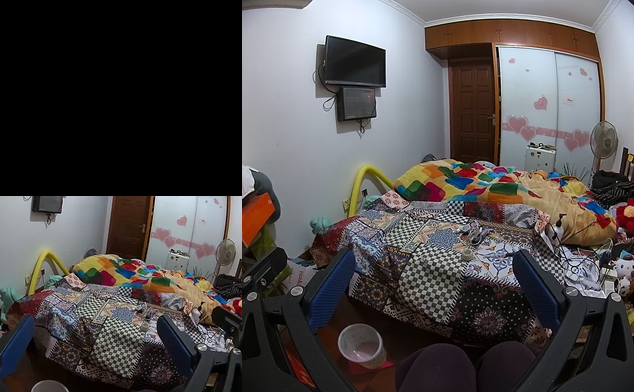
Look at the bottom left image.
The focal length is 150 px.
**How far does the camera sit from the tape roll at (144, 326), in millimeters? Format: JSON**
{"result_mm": 642}

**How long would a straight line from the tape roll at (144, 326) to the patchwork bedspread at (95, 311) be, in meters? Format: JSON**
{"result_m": 0.253}

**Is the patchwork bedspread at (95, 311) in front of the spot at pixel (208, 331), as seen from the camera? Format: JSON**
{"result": true}

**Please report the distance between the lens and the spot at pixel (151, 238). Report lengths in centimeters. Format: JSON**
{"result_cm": 240.2}

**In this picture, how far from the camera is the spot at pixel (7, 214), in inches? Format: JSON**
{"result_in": 30.6}

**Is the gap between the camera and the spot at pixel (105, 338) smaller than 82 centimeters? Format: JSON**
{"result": true}

